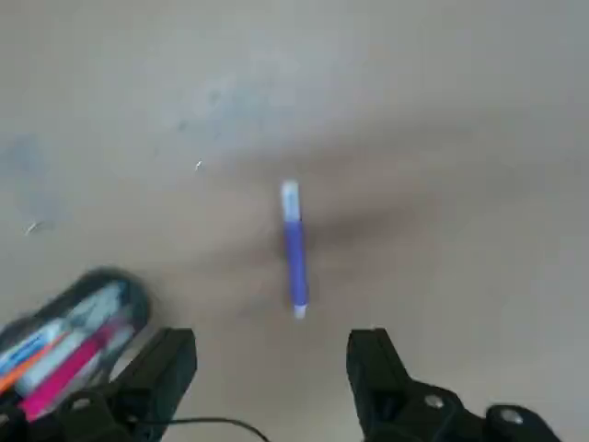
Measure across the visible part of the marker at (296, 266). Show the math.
True span ≈ 14.6 cm
Opposite edges: (288, 179), (301, 318)
Span in pixels = sqrt((301 - 288)^2 + (318 - 179)^2) = 140 px
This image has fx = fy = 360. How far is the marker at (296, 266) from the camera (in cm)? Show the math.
Depth = focal length * true span / span in pixels = 360 * 14.6 / 140 = 37.5 cm
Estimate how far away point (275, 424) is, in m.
0.416
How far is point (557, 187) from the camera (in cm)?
33.6
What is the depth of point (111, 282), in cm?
34.9
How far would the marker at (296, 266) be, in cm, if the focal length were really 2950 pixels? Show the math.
Depth = focal length * true span / span in pixels = 2950 * 14.6 / 140 = 307.6 cm
